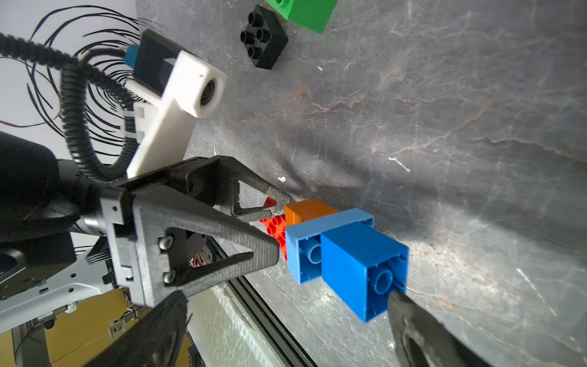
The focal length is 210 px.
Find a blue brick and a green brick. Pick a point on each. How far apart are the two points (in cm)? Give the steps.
Blue brick: at (365, 257), depth ≈ 10.4 cm
Green brick: at (308, 13), depth ≈ 13.7 cm
Gap across the image ≈ 14.3 cm
Depth gap = 13.7 - 10.4 = 3.3 cm
Total distance = √(gap across the image² + depth gap²) = √(14.3² + 3.3²) = 14.7 cm
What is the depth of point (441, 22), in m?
0.11
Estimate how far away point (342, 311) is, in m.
0.20
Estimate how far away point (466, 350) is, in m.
0.06
